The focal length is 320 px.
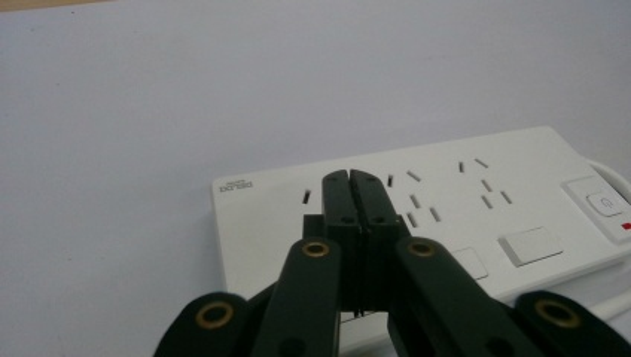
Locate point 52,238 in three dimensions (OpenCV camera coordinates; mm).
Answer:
(-123, 28, 150)

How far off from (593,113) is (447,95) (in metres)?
0.126

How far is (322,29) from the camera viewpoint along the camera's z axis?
0.297 m

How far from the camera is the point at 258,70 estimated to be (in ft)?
0.811

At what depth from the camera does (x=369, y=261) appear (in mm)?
79

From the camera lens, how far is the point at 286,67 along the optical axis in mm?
254

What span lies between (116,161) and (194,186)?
0.157 ft

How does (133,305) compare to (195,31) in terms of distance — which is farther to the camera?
(195,31)

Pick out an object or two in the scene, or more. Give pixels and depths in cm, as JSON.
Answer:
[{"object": "switch", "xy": [606, 203], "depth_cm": 16.8}]

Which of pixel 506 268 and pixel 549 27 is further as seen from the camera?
pixel 549 27

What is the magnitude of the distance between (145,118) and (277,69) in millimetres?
103

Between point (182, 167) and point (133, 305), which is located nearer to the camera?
point (133, 305)

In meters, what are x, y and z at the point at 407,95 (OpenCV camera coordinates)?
(0.070, -0.064, 0.249)

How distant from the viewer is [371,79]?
25.7 cm

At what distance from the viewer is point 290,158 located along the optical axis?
0.648 feet

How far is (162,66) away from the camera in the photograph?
238 millimetres

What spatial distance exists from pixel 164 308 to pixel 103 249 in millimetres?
43

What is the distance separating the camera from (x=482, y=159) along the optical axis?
0.594ft
